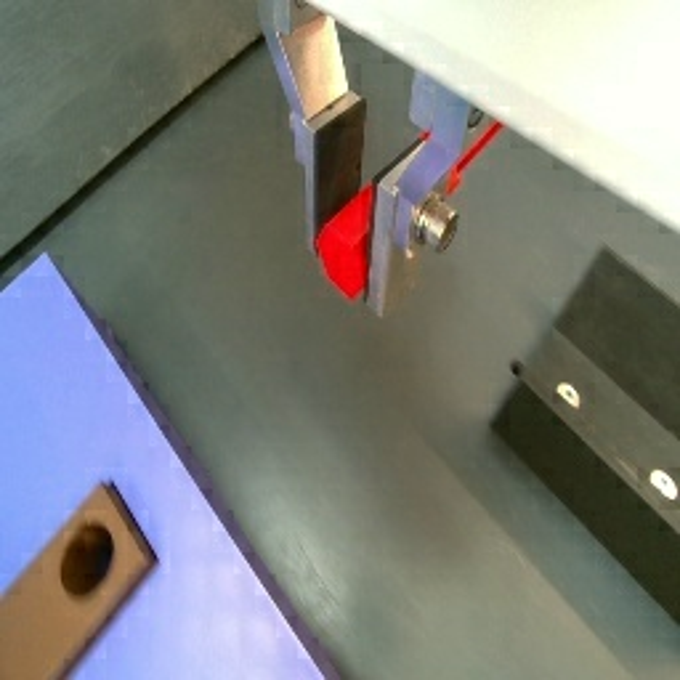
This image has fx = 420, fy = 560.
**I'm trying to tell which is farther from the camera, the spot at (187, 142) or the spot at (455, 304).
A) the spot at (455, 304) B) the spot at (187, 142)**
B

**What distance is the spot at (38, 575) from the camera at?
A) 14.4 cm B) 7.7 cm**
A

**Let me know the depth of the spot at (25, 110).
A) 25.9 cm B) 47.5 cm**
A

